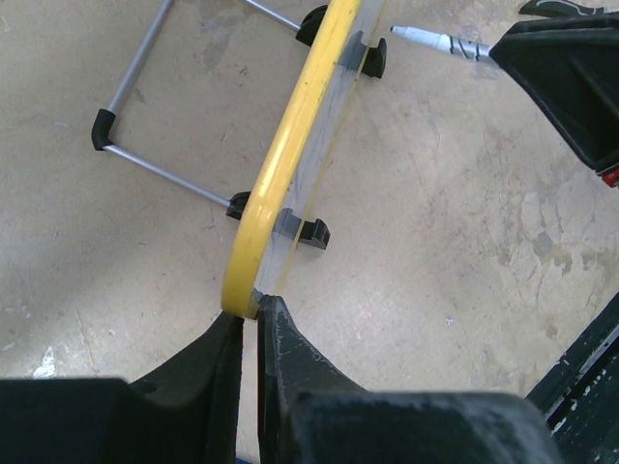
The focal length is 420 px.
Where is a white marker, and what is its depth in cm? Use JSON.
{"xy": [454, 45], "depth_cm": 23.0}
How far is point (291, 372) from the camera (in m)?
0.082
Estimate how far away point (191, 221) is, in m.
0.284
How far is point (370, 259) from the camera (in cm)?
32.0
